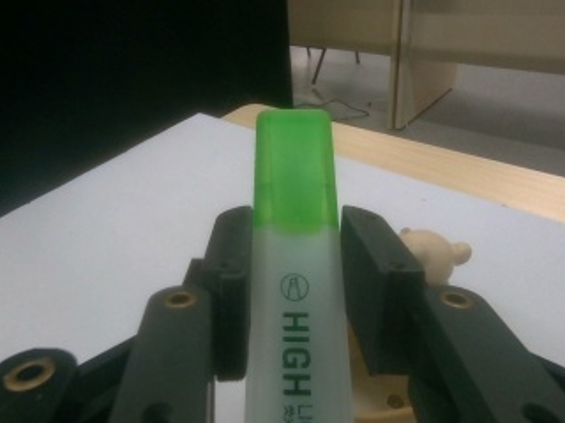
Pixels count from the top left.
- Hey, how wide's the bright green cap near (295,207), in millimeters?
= 18
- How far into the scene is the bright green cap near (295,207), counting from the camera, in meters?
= 0.088
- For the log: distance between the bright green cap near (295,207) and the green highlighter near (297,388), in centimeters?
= 3.8
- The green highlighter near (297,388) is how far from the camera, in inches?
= 2.8
